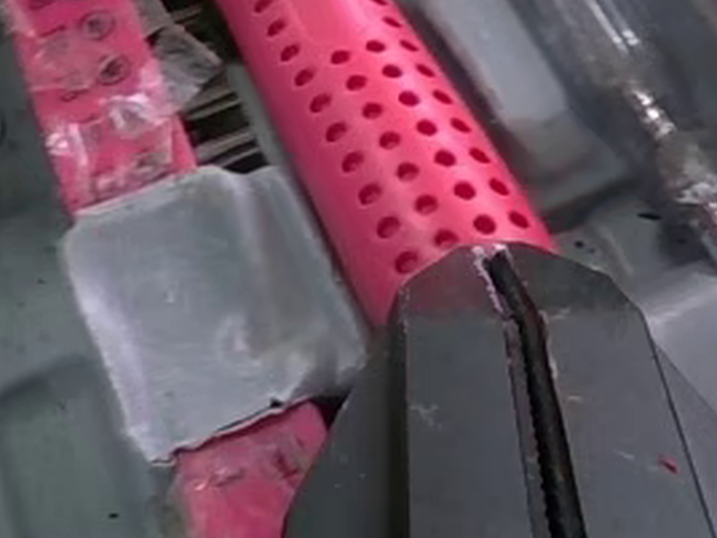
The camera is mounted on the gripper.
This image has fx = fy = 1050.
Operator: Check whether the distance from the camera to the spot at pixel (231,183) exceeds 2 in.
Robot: yes
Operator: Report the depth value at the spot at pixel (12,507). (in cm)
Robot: I'd estimate 12 cm.
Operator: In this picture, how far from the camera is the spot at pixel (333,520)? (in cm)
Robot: Depth: 6 cm.
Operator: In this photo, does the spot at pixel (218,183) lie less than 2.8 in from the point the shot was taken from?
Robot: no
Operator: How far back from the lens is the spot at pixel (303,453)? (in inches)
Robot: That's 4 in.
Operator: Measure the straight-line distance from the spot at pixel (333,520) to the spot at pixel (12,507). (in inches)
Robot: They're about 3 in apart.
